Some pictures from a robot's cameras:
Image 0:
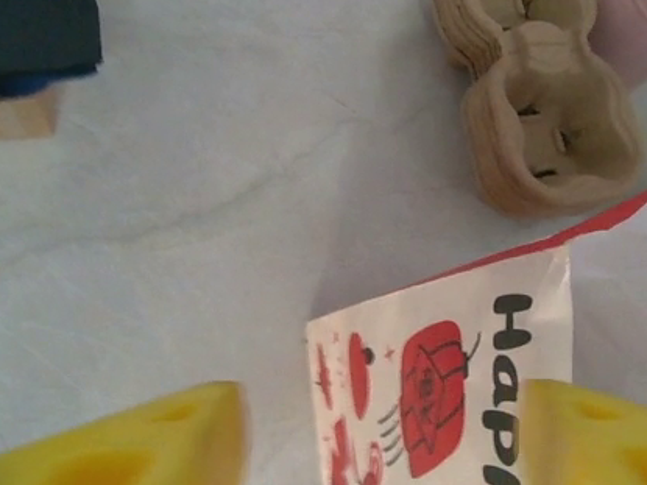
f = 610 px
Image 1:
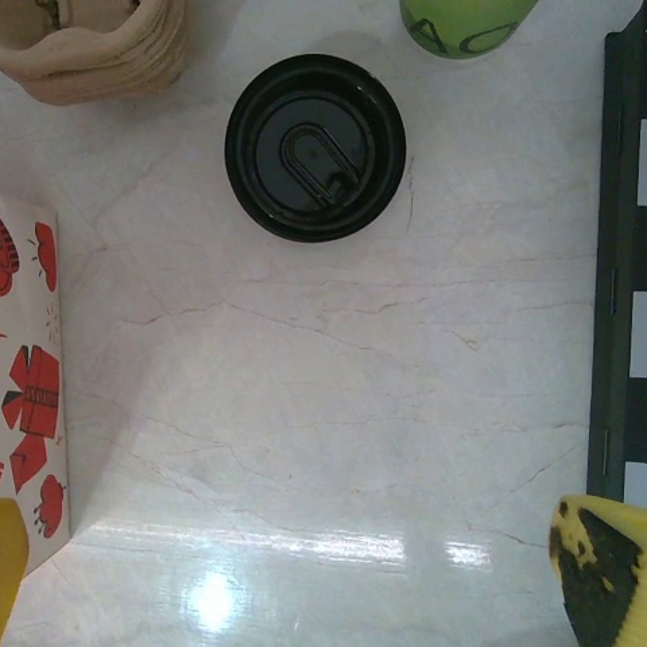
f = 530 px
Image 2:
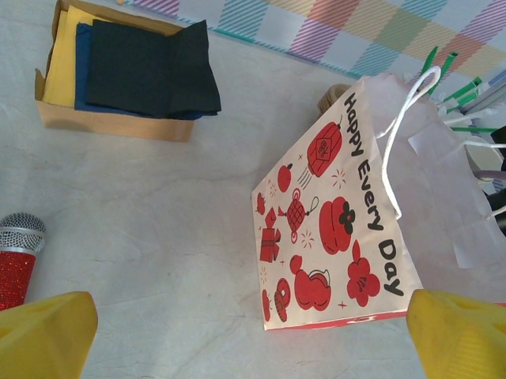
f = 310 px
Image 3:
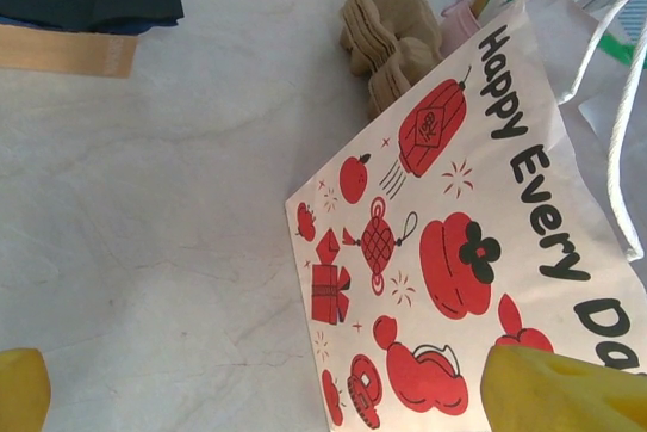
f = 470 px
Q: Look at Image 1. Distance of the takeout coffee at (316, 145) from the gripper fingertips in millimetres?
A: 228 millimeters
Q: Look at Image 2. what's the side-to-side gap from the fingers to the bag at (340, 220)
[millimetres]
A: 86 millimeters to the right
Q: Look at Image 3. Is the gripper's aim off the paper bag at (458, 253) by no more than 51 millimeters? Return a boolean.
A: False
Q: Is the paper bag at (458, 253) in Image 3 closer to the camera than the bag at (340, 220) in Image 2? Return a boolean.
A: True
